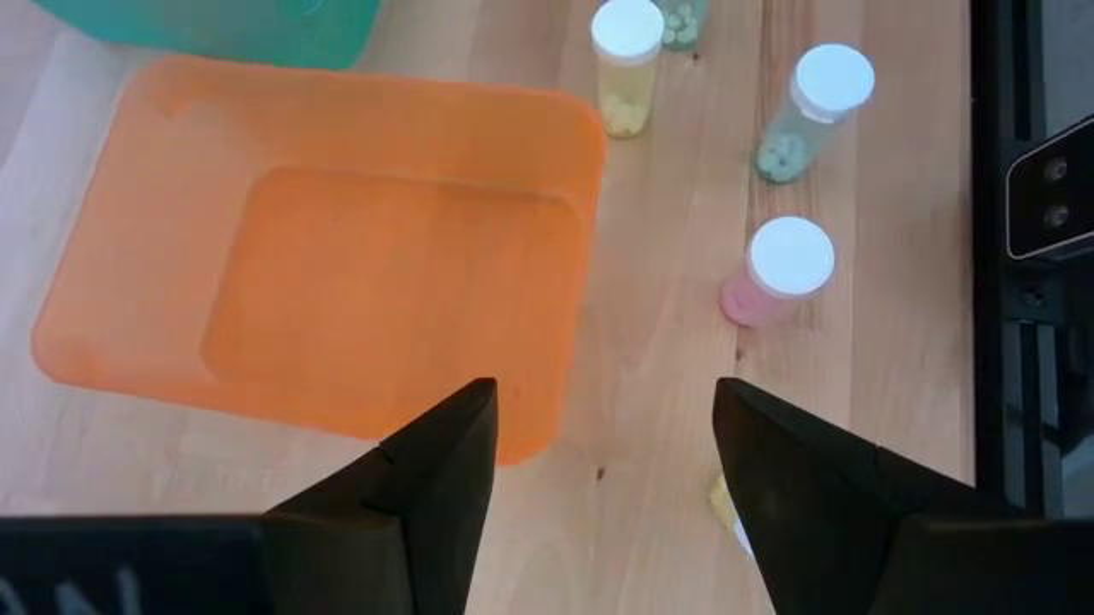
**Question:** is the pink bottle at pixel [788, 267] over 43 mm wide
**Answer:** nope

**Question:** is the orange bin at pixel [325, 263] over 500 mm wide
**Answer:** nope

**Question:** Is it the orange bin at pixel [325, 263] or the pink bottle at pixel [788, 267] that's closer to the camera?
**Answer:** the pink bottle

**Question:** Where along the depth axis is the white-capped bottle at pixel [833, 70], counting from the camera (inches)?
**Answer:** 7.6 in

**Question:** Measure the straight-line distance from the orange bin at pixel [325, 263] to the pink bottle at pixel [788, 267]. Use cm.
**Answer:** 20.0 cm

